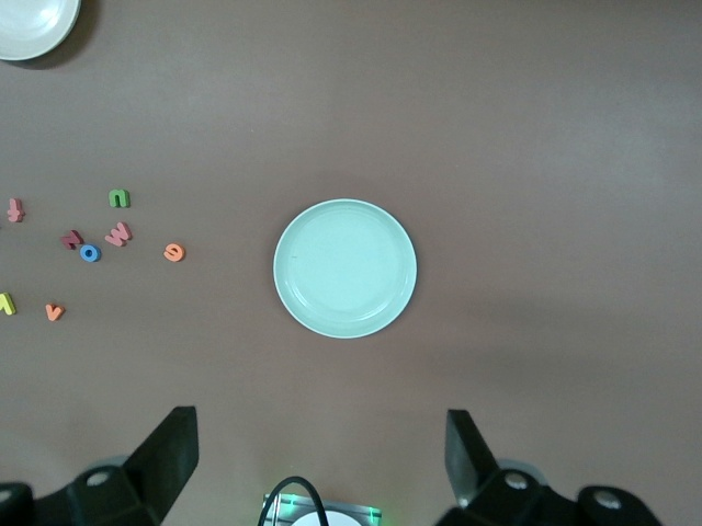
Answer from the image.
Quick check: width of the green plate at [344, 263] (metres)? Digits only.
0.199

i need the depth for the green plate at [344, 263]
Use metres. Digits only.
0.609

